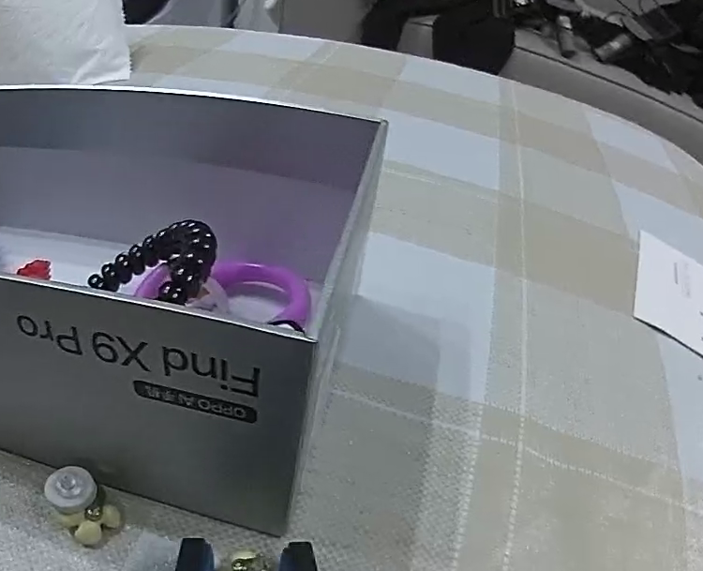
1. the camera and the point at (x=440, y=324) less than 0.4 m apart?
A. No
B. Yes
B
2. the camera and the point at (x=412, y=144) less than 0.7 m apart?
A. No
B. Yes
B
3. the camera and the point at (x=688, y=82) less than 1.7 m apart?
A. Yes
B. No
A
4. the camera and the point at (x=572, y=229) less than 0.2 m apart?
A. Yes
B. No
B
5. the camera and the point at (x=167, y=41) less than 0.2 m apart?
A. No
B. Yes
A
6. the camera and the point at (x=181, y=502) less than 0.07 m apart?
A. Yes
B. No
B
